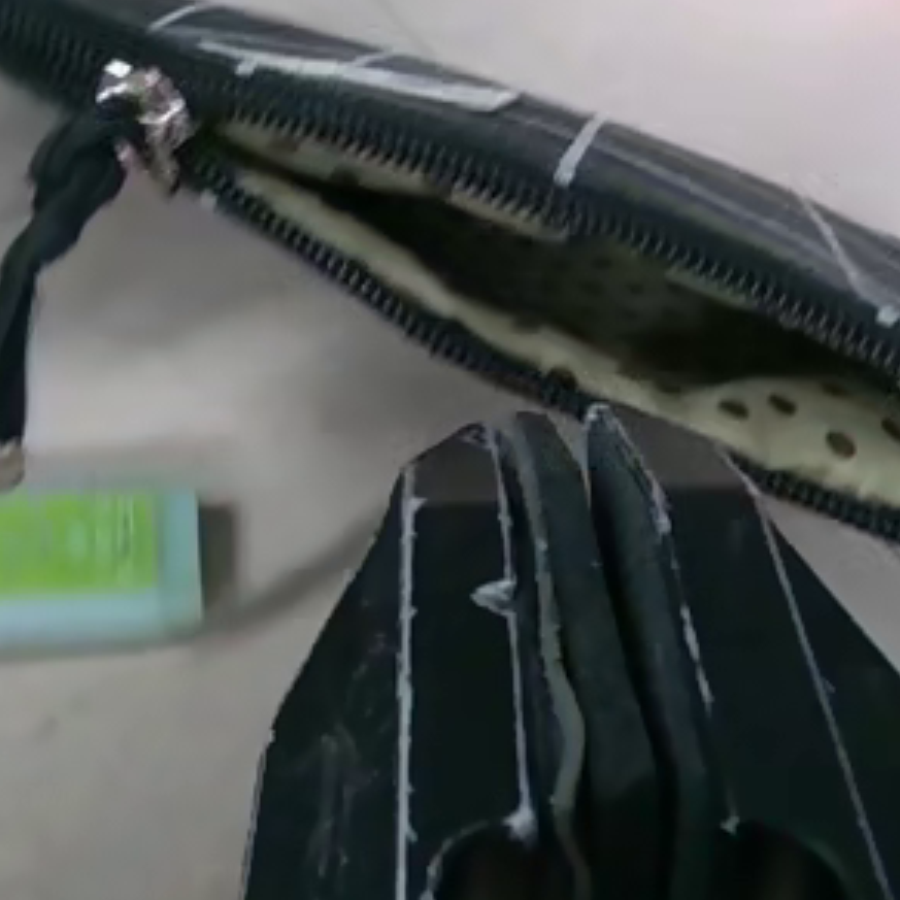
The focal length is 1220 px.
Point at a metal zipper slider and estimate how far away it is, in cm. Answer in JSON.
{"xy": [137, 88], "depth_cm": 13.7}
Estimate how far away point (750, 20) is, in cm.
29.6
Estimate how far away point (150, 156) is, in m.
0.14
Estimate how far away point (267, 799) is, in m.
0.06
